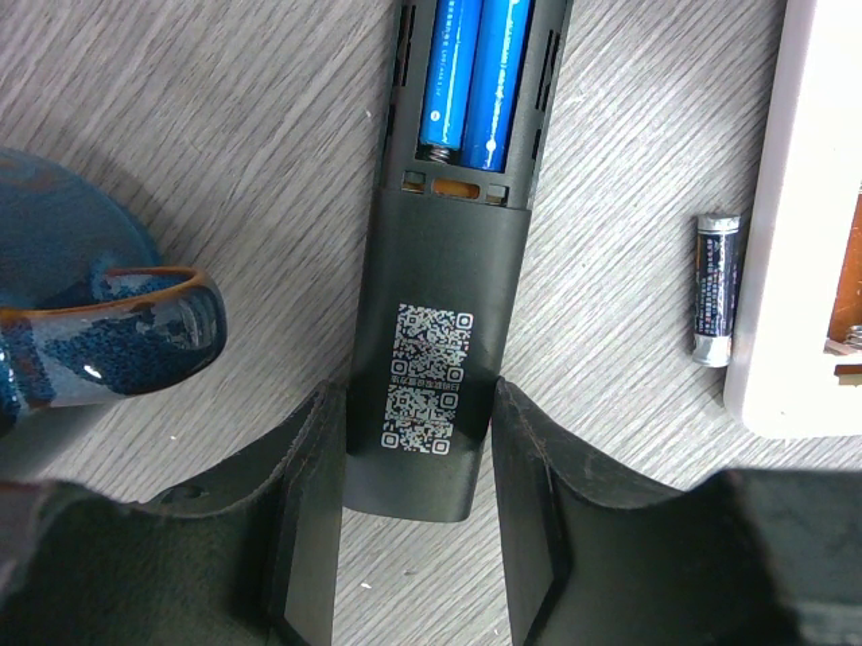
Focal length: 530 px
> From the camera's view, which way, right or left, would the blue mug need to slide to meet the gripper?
Right
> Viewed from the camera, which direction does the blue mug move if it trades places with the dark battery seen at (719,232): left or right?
Right
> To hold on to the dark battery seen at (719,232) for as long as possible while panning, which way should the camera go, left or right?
Right
